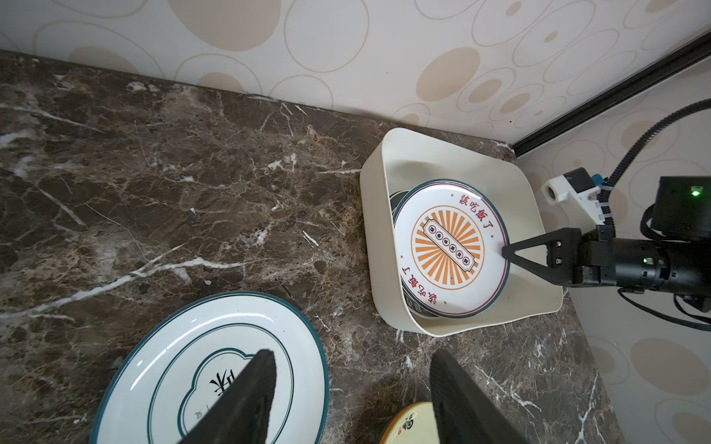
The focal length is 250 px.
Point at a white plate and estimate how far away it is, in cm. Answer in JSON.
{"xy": [450, 230], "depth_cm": 36.1}
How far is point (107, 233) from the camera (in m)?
0.22
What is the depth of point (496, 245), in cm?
37.0
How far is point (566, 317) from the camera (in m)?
0.56
